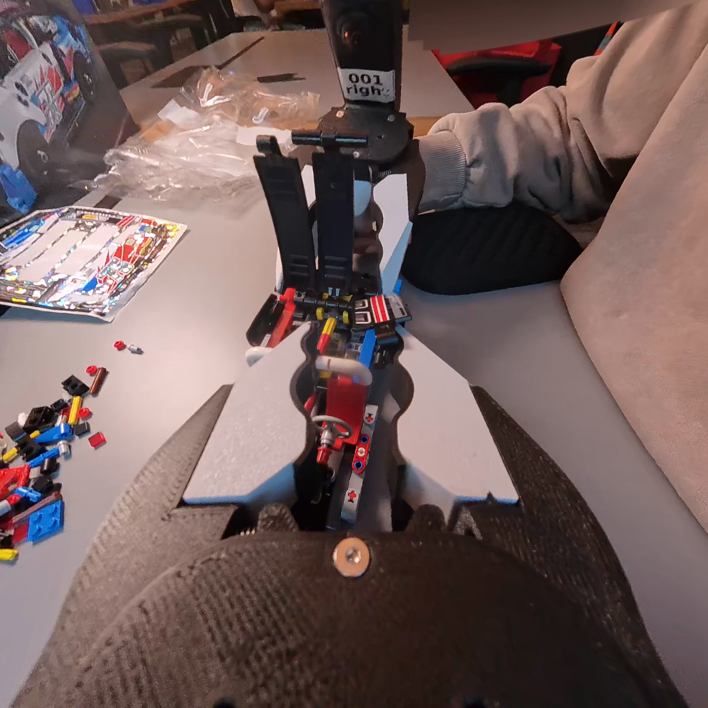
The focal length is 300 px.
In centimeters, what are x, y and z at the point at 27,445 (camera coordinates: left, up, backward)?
(22.1, -6.2, -20.1)

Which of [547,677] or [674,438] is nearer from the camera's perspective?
[547,677]

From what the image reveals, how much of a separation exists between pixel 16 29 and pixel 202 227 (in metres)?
0.298

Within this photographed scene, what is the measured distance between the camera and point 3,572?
16.5 centimetres

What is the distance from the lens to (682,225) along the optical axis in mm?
191

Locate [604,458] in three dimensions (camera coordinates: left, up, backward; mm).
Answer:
(-161, -67, -191)

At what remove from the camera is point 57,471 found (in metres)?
0.198

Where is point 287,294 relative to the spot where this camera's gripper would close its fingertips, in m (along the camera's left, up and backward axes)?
(0.040, 0.021, -0.026)

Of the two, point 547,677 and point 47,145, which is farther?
point 47,145

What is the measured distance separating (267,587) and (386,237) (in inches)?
7.85

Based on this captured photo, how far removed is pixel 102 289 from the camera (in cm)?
30.0

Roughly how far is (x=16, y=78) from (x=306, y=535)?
1.993ft

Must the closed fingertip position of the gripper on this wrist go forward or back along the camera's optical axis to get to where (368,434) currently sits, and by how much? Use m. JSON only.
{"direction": "forward", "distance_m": 0.022}

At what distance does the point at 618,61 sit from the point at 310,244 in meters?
0.339

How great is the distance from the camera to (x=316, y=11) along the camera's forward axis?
75.89 inches

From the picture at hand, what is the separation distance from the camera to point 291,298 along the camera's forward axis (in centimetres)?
17.8

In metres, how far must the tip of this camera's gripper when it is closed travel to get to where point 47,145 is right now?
0.533

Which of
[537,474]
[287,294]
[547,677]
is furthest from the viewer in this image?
[287,294]

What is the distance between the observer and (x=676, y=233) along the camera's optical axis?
195mm

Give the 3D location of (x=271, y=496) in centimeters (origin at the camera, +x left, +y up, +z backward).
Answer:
(1.8, -3.2, -6.6)

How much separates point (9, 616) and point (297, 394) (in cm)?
21.1

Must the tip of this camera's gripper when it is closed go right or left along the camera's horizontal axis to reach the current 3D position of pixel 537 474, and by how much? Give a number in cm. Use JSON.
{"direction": "right", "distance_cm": 4.2}

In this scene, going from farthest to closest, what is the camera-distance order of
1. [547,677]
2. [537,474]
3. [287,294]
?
1. [287,294]
2. [537,474]
3. [547,677]

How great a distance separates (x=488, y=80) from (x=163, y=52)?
1074 millimetres

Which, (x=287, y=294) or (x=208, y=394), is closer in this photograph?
(x=287, y=294)

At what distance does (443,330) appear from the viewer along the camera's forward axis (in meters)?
0.262

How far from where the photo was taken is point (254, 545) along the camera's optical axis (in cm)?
5.2
